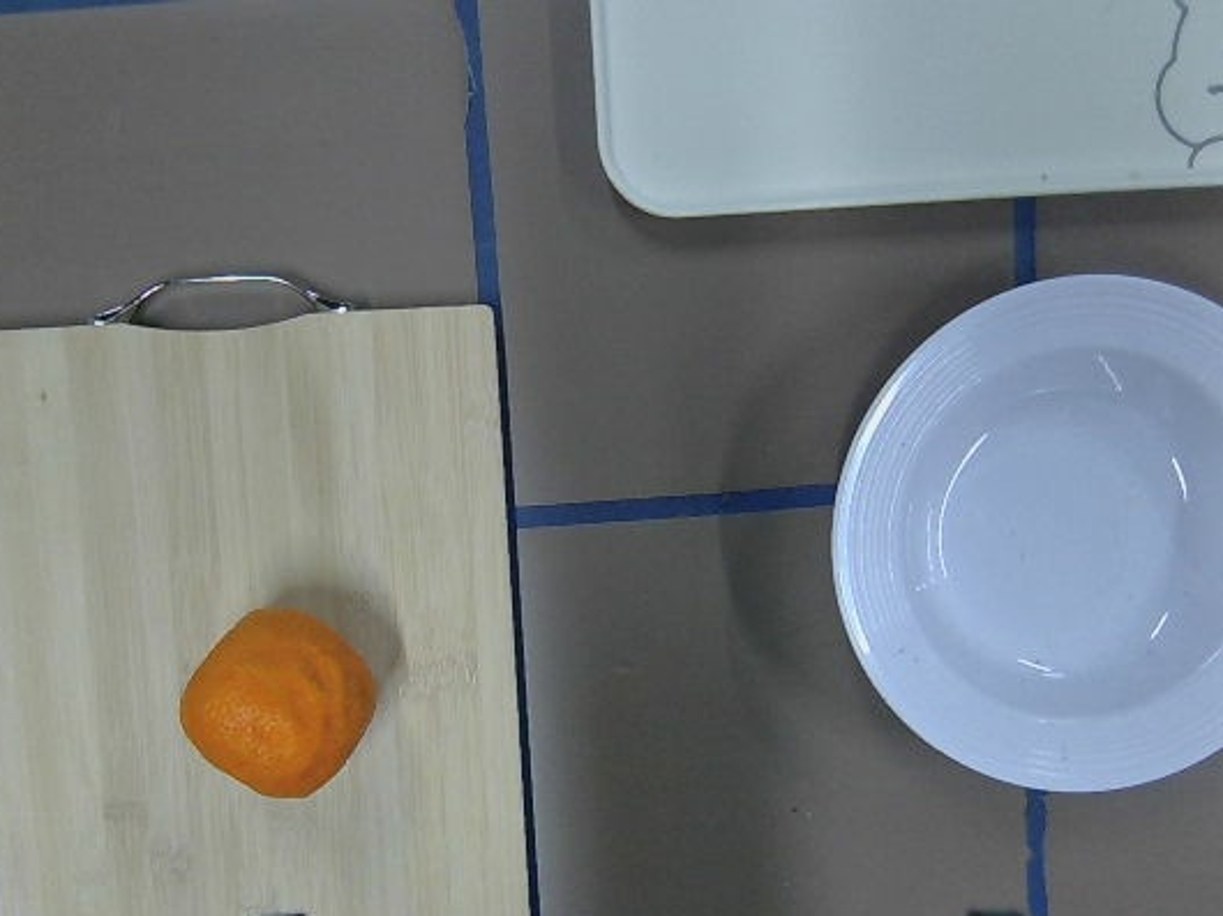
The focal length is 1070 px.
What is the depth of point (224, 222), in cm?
46.8
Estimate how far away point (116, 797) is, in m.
0.477
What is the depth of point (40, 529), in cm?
46.5
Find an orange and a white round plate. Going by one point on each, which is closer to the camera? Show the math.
Orange: at (278, 702), depth ≈ 42.8 cm
White round plate: at (1058, 575), depth ≈ 48.8 cm
Depths: 42.8 < 48.8
Closer: orange
